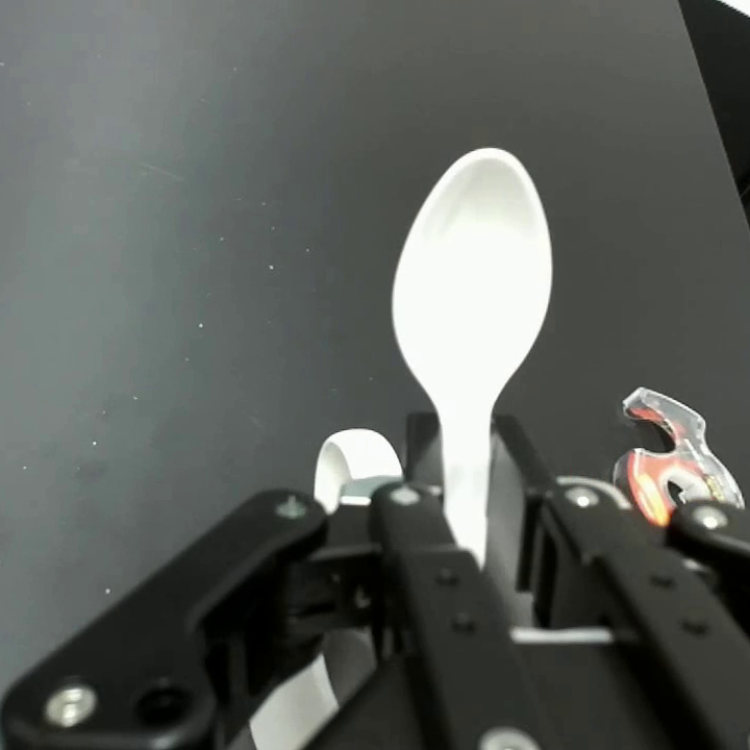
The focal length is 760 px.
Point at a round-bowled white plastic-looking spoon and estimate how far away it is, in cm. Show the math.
Position in the image: (472, 288)
Edge pixels: (395, 333), (518, 364)
Size in pixels = sqrt((518 - 395)^2 + (364 - 333)^2) = 127 px
Actual size ≈ 3.1 cm
Depth = focal length * actual size / size in pixels = 760 * 3.1 / 127 = 18.6 cm
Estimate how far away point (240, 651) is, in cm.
10.0
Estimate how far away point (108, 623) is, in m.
0.096
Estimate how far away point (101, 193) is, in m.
0.403
